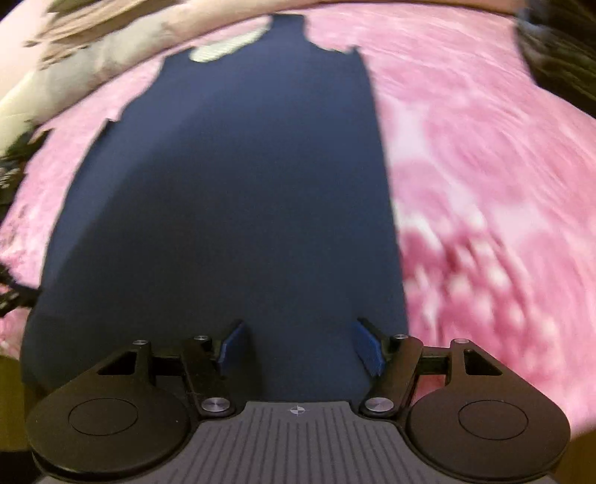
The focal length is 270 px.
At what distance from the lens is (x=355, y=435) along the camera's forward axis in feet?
0.160

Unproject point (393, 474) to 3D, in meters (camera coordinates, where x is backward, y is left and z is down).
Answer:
(-0.037, -0.019, 0.040)

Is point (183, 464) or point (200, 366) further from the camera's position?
point (200, 366)

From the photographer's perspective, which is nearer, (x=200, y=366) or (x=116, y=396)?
(x=116, y=396)

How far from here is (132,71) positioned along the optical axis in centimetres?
52.9

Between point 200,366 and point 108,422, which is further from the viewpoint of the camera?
point 200,366

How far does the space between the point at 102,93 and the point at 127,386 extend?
82.5cm

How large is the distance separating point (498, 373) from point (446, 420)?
0.033m

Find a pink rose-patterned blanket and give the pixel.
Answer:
[484,149]

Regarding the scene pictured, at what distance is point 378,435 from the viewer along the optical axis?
48mm

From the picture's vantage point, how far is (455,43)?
0.226 metres

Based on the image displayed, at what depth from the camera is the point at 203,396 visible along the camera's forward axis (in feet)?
0.198

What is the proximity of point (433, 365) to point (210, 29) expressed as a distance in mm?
726

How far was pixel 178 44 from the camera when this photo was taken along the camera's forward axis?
1.641 ft

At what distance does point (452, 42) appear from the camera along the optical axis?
8.93 inches

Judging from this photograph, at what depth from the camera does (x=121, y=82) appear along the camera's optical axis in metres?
0.520

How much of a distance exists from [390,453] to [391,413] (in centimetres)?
1.3

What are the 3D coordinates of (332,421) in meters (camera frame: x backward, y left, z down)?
(-0.054, -0.009, 0.037)

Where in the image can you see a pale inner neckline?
(224,47)
